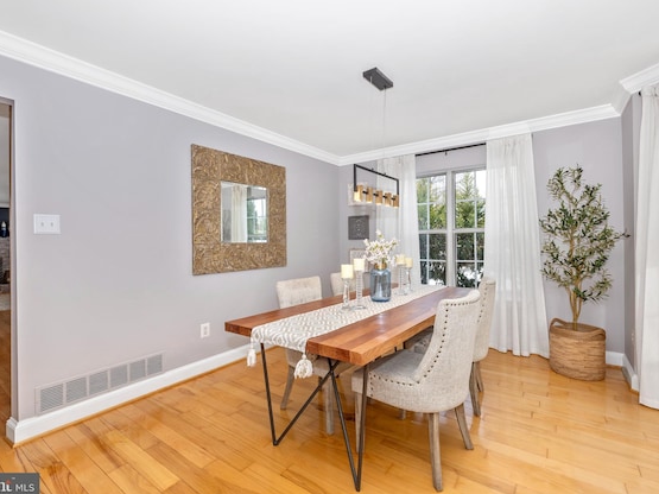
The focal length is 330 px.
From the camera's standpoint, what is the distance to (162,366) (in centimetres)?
279

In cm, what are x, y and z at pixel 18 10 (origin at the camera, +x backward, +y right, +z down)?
(-177, -161, -123)

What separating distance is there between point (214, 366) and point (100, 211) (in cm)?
167

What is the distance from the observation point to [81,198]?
7.66ft

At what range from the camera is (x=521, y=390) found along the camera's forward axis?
2640mm

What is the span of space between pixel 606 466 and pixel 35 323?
3404 mm

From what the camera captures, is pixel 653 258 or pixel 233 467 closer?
pixel 233 467

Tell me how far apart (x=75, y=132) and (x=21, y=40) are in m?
0.54

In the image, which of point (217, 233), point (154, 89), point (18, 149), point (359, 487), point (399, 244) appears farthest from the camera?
point (399, 244)

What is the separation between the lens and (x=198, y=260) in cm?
303

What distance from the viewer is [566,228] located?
300cm

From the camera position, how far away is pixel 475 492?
159 centimetres

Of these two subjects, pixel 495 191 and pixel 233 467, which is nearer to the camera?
pixel 233 467

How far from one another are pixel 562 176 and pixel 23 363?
4.58 meters

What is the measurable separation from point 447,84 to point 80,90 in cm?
265

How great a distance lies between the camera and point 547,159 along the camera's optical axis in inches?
132

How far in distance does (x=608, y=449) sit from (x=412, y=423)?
1.10 metres

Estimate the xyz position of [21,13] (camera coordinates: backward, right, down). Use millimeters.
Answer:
(-1798, -1623, -1234)

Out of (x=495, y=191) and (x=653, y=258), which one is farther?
(x=495, y=191)

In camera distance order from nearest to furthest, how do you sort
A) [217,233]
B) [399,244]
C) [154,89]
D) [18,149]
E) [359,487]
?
[359,487], [18,149], [154,89], [217,233], [399,244]

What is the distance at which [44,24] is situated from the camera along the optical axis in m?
1.89

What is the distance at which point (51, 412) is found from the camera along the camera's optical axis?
2194 mm

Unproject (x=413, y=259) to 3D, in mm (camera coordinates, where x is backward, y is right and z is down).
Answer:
(-4101, 1047, 153)
